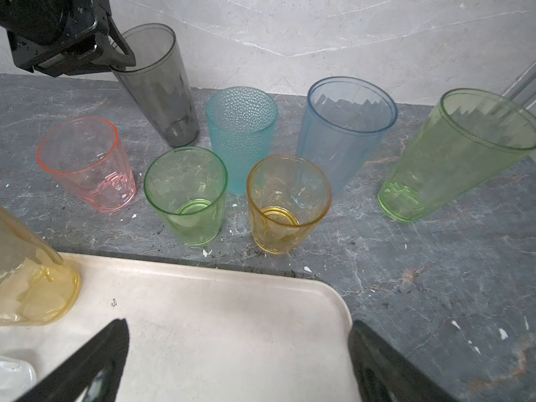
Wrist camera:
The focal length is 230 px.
Prompt: If the end effector should aim straight at the tray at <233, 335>, what in-plane move is needed (centimeters)? Round it.
Response: 1 cm left, 13 cm down

Prompt: If the end effector should aim straight at the smoky grey tumbler at <155, 81>, what in-plane move is needed (centimeters)? Round it.
Response: 10 cm left, 9 cm up

Prompt: If the end effector should aim straight at the pale blue tumbler at <327, 141>, what in-plane move is needed (centimeters)? Round it.
Response: 8 cm right, 4 cm up

Prompt: If the end effector should aim straight at the tall green tumbler at <470, 143>, what in-plane move is needed (centimeters)? Round it.
Response: 20 cm right, 4 cm up

Prompt: How far forward must the end effector still travel before its fingertips come level with the tray (centimeters)? Round it.
Response: 9 cm

Prompt: Does the TCP fall short of the tall green tumbler at <470, 143> after 9 cm along its heading? (Y/N)
Response: Y

